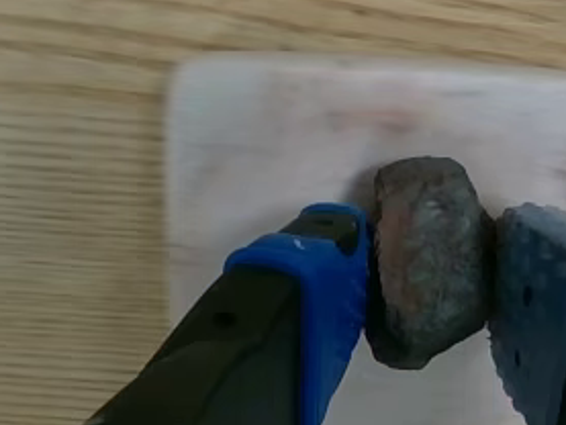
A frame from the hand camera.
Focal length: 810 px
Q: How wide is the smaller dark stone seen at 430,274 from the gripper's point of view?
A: around 2.0 centimeters
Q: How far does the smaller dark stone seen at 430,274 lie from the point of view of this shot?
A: around 13.1 centimeters
